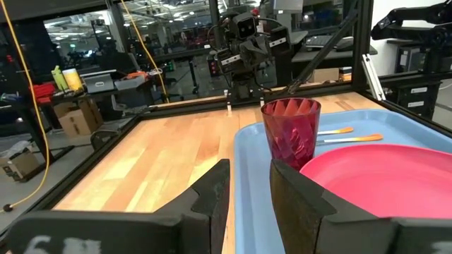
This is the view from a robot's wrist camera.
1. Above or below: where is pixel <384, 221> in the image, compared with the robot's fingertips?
Below.
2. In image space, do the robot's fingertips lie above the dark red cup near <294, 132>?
No.
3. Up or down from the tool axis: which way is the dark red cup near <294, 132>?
Down.
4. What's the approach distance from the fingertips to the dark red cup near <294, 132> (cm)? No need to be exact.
Approximately 22 cm.
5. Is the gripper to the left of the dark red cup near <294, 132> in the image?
Yes.
